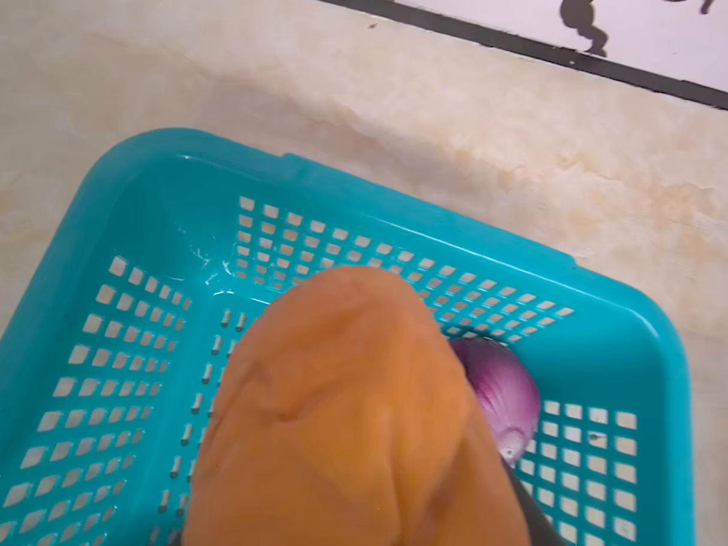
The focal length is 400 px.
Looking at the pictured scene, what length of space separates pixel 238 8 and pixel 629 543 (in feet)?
1.228

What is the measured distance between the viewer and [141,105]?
253 millimetres

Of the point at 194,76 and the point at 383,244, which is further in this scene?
the point at 194,76

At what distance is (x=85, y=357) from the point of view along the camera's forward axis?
151mm

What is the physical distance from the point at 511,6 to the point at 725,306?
30.6 cm

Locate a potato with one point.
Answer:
(340,449)

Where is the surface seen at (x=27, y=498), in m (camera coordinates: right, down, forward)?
(-0.112, 0.070, 0.138)

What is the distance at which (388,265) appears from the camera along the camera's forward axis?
19.4cm

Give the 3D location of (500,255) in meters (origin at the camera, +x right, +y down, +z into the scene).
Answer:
(0.060, -0.008, 0.177)

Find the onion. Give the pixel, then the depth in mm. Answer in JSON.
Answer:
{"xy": [506, 393], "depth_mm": 205}

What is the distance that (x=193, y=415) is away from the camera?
0.226 meters

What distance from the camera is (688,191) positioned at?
0.361 meters

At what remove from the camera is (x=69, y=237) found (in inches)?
5.31

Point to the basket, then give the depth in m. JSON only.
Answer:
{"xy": [127, 195], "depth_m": 0.145}

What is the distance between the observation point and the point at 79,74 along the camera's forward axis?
0.810 ft

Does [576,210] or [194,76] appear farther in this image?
[576,210]

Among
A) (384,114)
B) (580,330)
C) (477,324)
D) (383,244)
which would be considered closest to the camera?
(383,244)

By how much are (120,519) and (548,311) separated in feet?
0.755

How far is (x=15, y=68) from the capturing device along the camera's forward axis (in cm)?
23.8

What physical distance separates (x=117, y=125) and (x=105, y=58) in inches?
1.85
